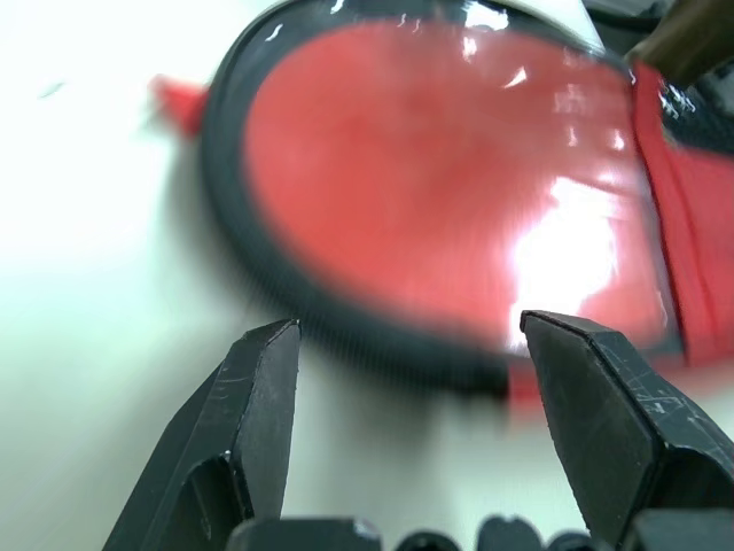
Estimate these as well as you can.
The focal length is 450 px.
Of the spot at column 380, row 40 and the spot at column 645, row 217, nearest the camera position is the spot at column 645, row 217.
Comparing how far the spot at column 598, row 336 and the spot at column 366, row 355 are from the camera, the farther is the spot at column 366, row 355.
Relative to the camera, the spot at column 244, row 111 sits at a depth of 14.0cm.
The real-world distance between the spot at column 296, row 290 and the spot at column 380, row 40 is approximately 12.3cm.
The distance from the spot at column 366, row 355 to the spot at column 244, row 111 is 8.5cm.
